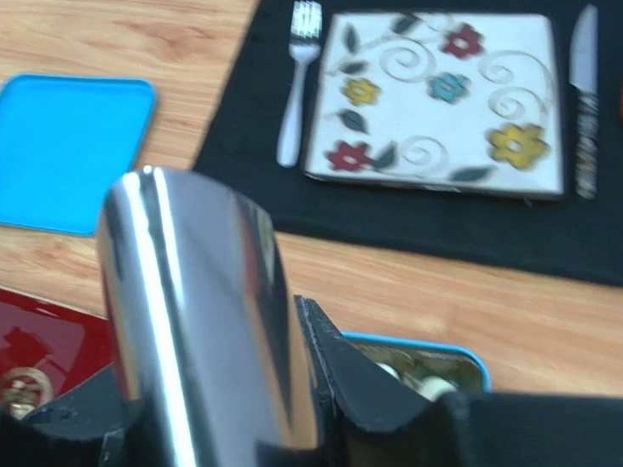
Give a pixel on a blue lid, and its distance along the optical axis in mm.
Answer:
[49,151], 532 mm

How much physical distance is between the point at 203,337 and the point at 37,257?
46.7 cm

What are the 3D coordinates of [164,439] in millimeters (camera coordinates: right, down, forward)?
(-19, 27, 69)

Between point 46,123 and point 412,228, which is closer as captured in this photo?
point 412,228

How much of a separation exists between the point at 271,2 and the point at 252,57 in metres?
0.082

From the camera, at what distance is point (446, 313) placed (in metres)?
0.438

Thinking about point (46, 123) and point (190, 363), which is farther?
point (46, 123)

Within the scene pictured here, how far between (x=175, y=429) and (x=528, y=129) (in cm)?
48.6

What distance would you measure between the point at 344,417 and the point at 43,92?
613mm

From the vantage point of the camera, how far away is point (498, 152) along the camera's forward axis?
48.9 cm

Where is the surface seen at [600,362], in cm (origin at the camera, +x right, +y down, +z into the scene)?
(20.5, 9.3, 41.6)

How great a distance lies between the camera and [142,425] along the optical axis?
0.064 metres

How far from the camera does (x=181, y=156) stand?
1.724ft

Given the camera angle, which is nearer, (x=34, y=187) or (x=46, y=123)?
(x=34, y=187)

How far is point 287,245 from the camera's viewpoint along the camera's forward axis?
18.60 inches

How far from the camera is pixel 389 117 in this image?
51.7 centimetres

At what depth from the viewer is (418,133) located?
19.89 inches

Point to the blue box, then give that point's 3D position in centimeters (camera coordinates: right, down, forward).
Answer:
(423, 351), at (7.1, 7.7, 36.8)

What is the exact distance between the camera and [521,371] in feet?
1.361
